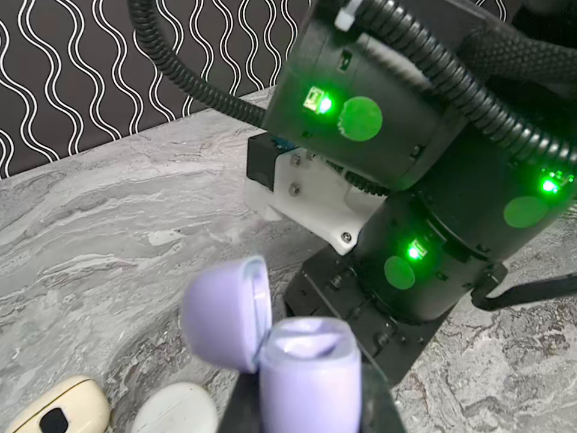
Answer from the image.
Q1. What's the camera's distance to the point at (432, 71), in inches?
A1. Roughly 4.6 inches from the viewpoint.

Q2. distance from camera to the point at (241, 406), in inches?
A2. Maybe 3.4 inches.

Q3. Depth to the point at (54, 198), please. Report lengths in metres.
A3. Its depth is about 0.468 metres.

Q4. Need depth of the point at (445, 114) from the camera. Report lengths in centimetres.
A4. Looks like 12.8 centimetres.

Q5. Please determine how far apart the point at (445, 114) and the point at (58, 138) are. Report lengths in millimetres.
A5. approx 564 millimetres

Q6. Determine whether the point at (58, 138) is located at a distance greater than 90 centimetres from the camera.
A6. No

